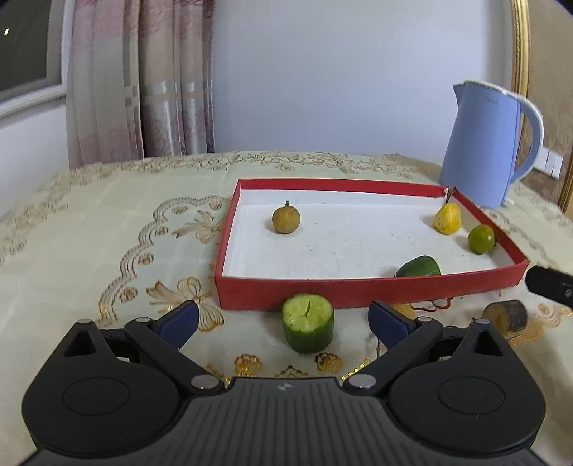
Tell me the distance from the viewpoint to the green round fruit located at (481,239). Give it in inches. 10.1 inches
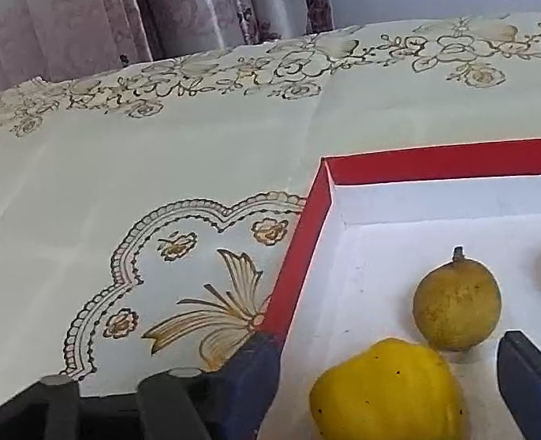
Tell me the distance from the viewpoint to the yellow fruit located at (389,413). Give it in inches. 6.1 inches
